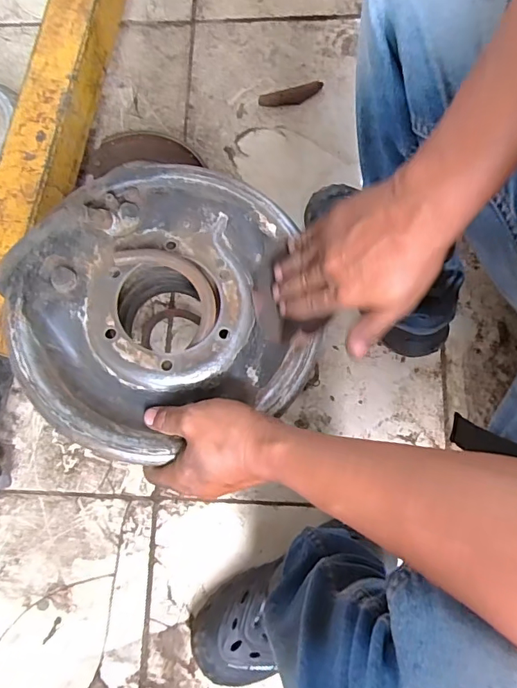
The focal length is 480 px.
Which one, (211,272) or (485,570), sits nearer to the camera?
(485,570)

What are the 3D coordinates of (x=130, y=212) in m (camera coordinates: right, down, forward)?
(-0.118, -0.121, 0.434)

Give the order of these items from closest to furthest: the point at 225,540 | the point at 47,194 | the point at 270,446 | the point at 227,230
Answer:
the point at 270,446
the point at 227,230
the point at 47,194
the point at 225,540

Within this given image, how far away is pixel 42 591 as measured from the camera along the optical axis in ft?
2.114

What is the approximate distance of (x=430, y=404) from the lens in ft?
2.234

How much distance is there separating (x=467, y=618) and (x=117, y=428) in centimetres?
27.2

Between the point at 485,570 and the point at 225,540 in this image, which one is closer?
the point at 485,570

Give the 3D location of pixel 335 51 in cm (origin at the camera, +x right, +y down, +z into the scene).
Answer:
(13.0, -49.7, 80.5)

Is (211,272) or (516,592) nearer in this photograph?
(516,592)

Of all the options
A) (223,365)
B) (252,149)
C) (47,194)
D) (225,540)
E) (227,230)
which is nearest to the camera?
(223,365)

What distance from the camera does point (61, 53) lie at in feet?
2.030

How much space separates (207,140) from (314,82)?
0.201 m

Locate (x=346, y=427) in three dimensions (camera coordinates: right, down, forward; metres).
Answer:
(0.125, 0.118, 0.680)

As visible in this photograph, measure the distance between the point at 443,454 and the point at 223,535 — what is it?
17.82 inches

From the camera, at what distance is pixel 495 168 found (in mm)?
284

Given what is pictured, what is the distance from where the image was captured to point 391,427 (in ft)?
2.224

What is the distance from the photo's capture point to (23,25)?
82.7cm

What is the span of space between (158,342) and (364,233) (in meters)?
0.446

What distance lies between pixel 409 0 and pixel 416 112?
7.8 centimetres

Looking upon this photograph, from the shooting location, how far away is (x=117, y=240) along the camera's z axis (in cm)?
43.2

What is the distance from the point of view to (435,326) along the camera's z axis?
603 mm

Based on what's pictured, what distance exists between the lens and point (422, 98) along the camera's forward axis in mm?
382

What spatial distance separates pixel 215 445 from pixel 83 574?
1.437 feet
